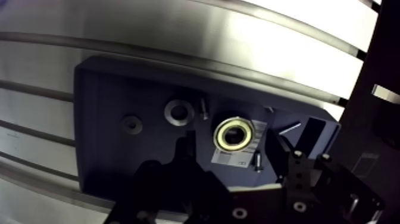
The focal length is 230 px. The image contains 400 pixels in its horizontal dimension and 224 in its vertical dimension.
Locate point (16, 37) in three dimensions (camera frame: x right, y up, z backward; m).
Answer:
(-0.160, 0.070, -0.156)

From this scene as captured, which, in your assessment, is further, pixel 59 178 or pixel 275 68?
pixel 59 178

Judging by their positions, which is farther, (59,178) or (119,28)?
(59,178)

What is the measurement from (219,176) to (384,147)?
1843mm

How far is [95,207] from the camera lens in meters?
0.232

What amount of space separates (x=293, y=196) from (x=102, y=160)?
17.3cm

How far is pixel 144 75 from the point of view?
149 millimetres

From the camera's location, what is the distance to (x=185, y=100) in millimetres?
173

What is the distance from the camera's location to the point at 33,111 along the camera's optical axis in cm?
18.6

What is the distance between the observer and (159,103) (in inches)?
7.00

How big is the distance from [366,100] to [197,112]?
1.430 meters

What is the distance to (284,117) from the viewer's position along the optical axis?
0.184 metres

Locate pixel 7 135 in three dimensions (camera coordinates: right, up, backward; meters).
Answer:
(-0.211, -0.024, -0.199)

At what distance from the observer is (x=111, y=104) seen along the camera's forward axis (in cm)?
17.7

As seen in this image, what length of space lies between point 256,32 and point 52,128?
20.2cm

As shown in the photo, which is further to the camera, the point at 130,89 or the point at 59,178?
the point at 59,178

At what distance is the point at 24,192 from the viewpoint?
0.224m

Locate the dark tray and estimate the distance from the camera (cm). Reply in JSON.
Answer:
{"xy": [119, 89], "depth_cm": 17.2}
